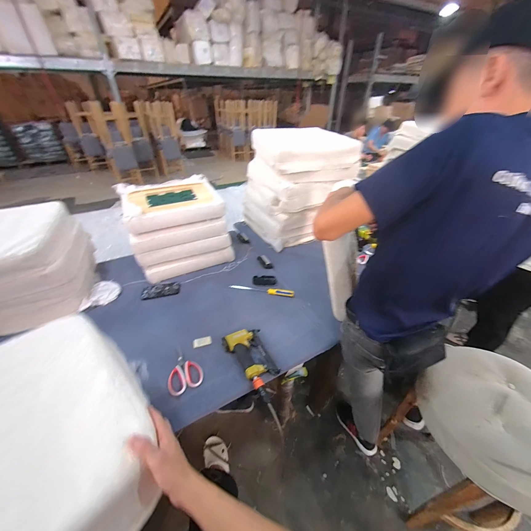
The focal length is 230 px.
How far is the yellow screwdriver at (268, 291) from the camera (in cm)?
105.6
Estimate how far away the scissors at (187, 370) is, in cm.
74.8
